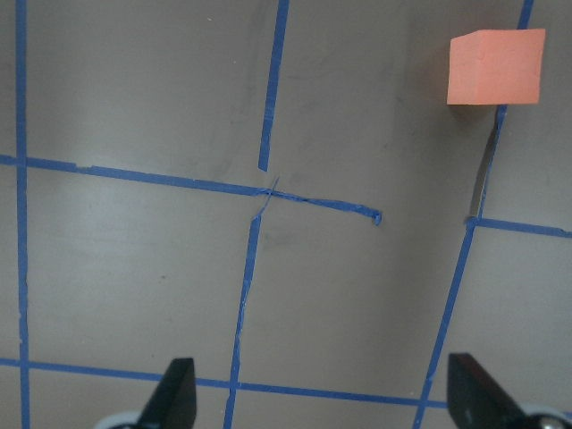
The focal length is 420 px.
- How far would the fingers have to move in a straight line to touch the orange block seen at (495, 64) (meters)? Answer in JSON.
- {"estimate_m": 0.329}
